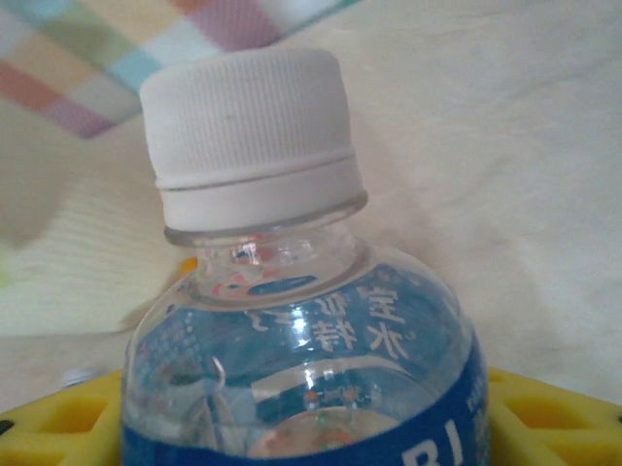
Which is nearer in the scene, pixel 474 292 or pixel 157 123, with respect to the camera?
pixel 157 123

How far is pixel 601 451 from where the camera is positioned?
2.31 inches

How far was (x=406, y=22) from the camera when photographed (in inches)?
16.02

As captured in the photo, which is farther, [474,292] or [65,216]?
[65,216]

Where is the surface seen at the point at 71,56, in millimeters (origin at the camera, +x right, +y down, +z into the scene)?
(-326, -247, 525)

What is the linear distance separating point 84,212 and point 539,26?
0.45 m

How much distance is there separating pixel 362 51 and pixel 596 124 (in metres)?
0.24

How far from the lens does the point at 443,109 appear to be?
0.36 m

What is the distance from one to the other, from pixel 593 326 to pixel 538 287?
41 millimetres

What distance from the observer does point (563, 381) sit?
265 millimetres

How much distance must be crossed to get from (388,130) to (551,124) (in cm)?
14.1

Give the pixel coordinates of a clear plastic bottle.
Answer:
[292,320]

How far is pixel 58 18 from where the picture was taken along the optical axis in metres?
0.47

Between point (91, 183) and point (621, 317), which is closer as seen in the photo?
point (621, 317)

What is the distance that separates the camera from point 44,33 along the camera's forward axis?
489 mm

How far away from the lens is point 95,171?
397 millimetres

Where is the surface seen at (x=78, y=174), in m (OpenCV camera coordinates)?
(-0.224, -0.059, 0.372)

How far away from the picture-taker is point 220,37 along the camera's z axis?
512 millimetres
